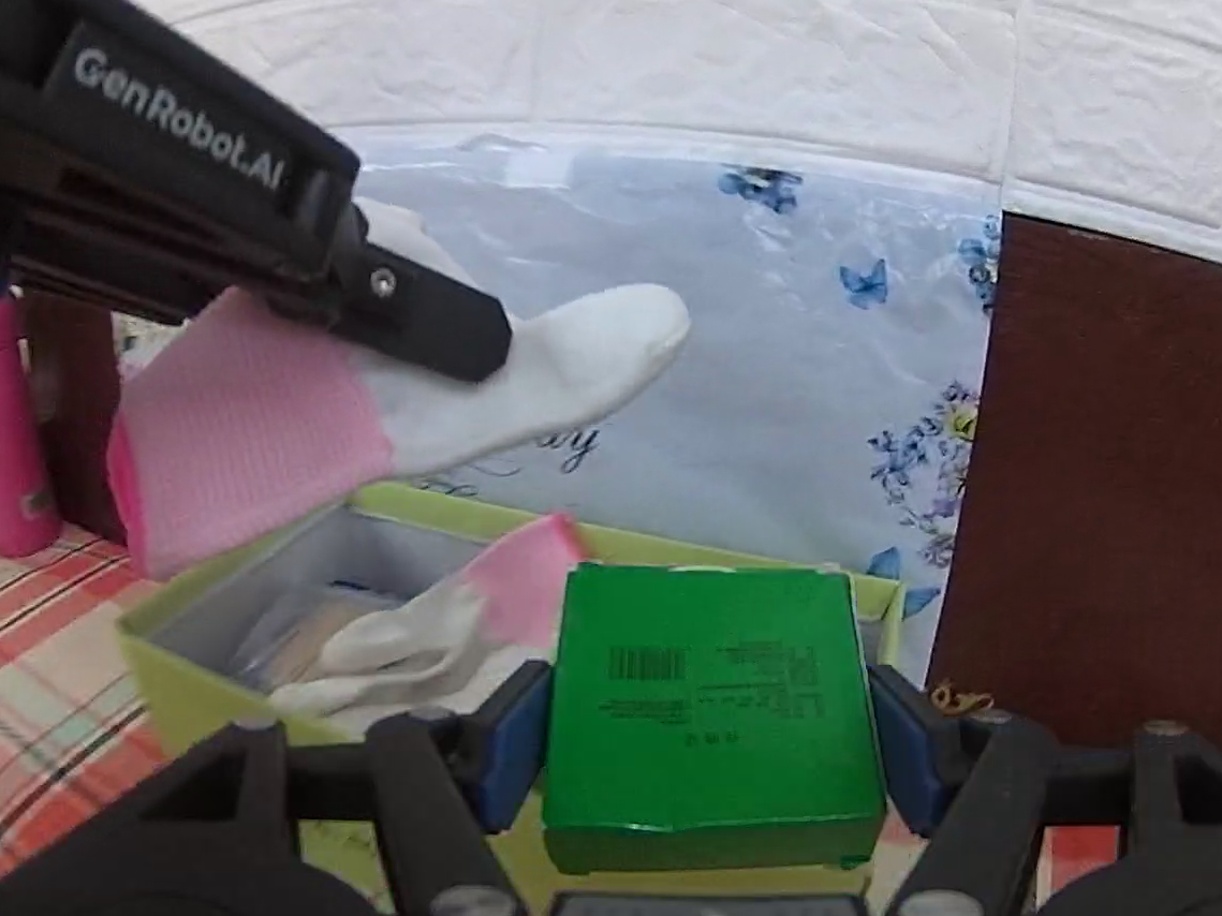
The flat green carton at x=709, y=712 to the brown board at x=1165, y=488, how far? 10 inches
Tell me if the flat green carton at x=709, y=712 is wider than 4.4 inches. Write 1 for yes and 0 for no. 0
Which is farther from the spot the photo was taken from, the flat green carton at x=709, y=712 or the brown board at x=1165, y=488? the brown board
